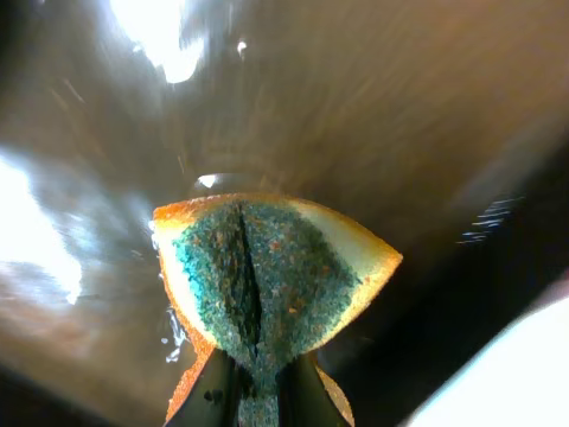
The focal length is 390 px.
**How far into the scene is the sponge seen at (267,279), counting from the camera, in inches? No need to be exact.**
The camera is 3 inches from the sponge seen at (267,279).

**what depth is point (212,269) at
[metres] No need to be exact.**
0.08 metres from the camera.

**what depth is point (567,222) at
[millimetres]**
The depth is 123 millimetres.

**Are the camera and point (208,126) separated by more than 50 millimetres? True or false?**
true

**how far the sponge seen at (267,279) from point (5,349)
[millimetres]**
132 millimetres

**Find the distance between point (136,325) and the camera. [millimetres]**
I'd estimate 146 millimetres.

